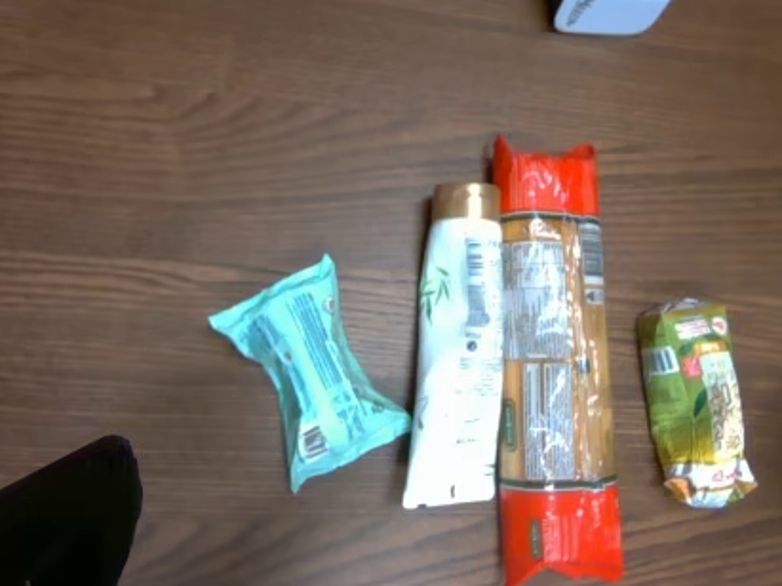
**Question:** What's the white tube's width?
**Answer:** 5.2 cm, roughly.

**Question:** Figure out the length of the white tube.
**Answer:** About 20.8 cm.

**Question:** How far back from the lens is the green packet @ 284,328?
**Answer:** It's roughly 38.4 cm from the lens.

